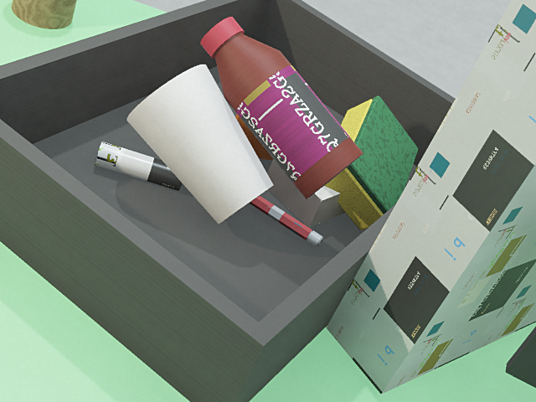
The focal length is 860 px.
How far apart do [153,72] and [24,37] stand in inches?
4.80

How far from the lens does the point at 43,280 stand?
0.539 meters

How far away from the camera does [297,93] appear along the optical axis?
593 mm

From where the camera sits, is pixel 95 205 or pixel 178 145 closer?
pixel 95 205

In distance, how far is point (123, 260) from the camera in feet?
1.612

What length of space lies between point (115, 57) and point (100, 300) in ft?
0.709

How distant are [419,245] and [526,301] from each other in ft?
0.480

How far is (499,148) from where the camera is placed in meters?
0.459

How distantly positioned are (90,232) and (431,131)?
376 mm

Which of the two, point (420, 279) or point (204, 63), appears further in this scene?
point (204, 63)

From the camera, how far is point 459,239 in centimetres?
49.0

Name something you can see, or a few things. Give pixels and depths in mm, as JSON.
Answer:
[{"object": "cup", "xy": [202, 142], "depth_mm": 588}, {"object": "bottle", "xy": [280, 108], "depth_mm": 589}]

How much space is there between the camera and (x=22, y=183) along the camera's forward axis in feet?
1.694

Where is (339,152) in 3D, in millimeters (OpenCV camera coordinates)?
(49, -34, 589)

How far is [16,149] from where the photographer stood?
0.507 meters

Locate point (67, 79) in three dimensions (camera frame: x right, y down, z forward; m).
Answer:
(-0.144, -0.087, 0.617)

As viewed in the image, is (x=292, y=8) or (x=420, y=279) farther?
(x=292, y=8)

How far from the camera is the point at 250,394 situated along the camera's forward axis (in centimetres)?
51.1
